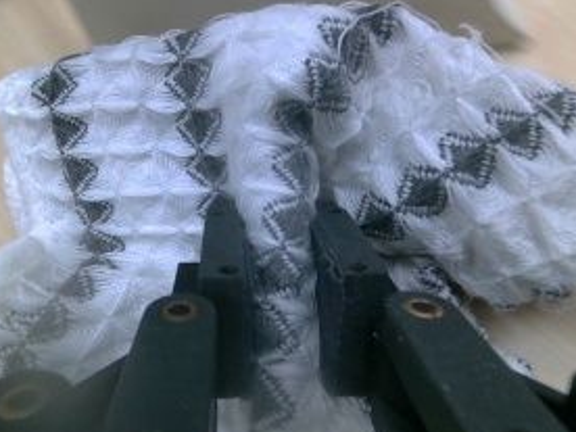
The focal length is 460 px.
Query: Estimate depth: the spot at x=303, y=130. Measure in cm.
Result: ~9.5cm
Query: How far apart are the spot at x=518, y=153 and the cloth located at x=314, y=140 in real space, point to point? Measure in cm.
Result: ~3.8cm
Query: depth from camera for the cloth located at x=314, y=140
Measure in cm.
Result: ~9.8cm
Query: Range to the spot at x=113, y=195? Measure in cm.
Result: ~10.4cm
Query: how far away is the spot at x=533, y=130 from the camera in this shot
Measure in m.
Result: ~0.091m
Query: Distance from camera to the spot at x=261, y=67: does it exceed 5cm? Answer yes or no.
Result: Yes
